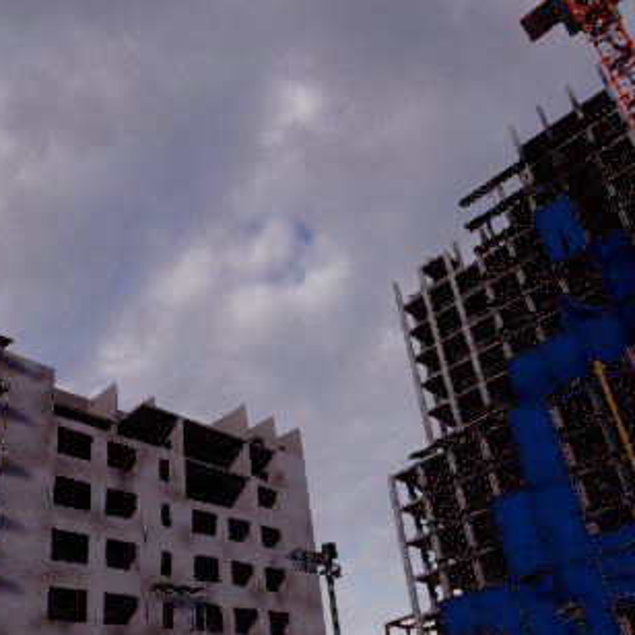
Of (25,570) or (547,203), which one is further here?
(547,203)

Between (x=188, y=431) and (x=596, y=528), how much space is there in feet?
125

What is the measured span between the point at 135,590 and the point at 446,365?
4662cm

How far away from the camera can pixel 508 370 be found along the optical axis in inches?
2802

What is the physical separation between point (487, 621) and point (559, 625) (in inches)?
278

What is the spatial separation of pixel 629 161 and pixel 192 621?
63984 millimetres

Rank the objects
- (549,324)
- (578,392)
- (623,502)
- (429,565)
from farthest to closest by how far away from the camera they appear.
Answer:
(549,324) > (429,565) > (578,392) > (623,502)

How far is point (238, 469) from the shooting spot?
62740 mm

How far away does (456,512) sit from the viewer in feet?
208

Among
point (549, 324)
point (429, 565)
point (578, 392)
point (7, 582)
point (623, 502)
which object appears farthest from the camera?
point (549, 324)

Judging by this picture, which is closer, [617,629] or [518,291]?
[617,629]

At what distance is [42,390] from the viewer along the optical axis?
161 feet

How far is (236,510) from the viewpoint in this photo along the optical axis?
6061 cm

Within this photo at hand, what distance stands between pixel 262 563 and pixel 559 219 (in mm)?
48917

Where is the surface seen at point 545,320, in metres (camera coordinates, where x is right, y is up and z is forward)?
(25.29, -0.87, 73.47)

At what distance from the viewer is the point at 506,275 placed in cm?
7938

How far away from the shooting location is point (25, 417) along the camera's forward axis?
46.8m

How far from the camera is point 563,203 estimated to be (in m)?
75.6

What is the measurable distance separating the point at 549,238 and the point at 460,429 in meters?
23.2

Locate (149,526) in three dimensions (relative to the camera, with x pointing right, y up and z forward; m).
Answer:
(-13.02, -16.40, 49.41)

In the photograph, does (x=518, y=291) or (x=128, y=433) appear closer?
(x=128, y=433)

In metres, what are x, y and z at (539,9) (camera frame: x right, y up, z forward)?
(22.01, 29.31, 71.43)

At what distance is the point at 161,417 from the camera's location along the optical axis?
5792 centimetres
